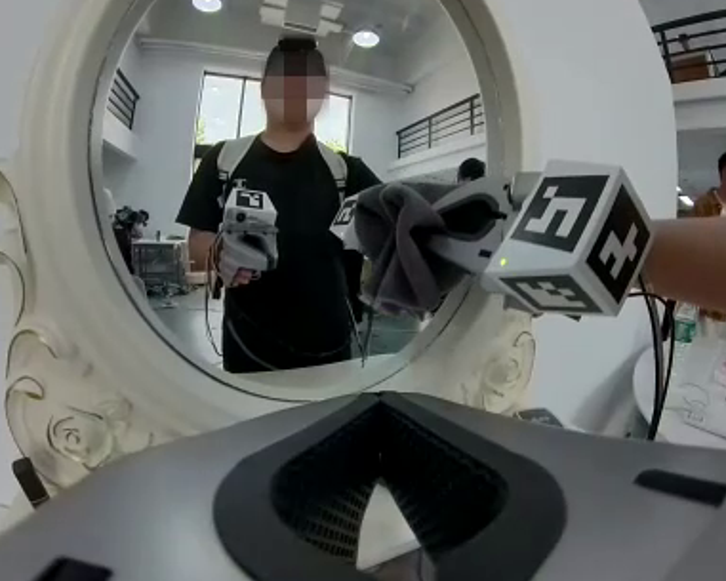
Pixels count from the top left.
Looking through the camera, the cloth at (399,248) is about 25.6 cm away.
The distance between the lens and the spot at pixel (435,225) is 26.3 cm.
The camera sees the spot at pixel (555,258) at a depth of 13.3 cm.
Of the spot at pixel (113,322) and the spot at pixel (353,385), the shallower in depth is the spot at pixel (113,322).
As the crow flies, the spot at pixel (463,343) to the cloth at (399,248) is 17.2 cm.
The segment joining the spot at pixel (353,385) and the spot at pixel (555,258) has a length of 26.5 cm.
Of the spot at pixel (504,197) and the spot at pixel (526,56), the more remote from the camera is the spot at pixel (526,56).
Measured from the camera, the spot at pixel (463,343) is 35.2 cm away.
